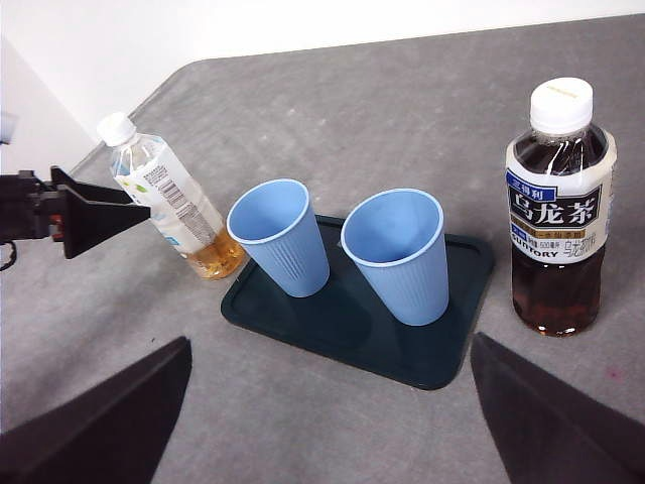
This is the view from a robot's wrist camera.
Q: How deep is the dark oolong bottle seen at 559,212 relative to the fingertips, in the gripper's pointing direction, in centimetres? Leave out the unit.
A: 15.2
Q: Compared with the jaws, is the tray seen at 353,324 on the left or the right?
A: right
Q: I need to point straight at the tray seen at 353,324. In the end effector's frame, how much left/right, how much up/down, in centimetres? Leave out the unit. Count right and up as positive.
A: [+2.1, -16.1]
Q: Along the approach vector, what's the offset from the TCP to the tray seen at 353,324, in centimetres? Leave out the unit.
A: 27.4
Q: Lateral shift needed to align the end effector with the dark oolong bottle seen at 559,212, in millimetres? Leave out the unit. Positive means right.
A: +134
